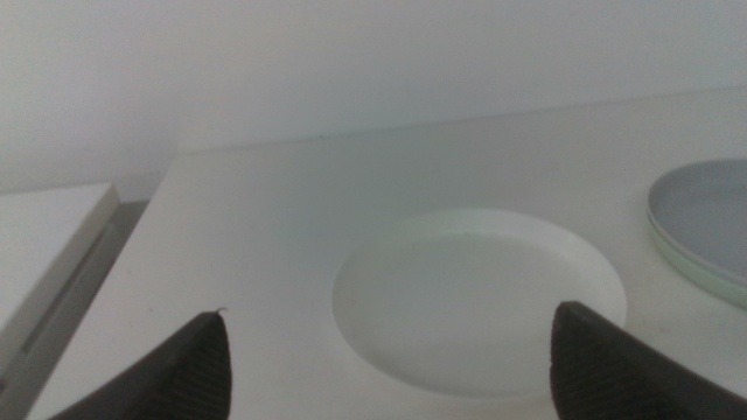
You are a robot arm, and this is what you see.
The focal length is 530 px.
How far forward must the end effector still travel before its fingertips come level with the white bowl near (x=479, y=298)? The forward distance from the fingertips along the gripper's pointing direction to the white bowl near (x=479, y=298) is 20.5 cm.
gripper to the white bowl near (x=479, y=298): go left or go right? Aligning the TCP with the white bowl near (x=479, y=298) requires a shift to the right.
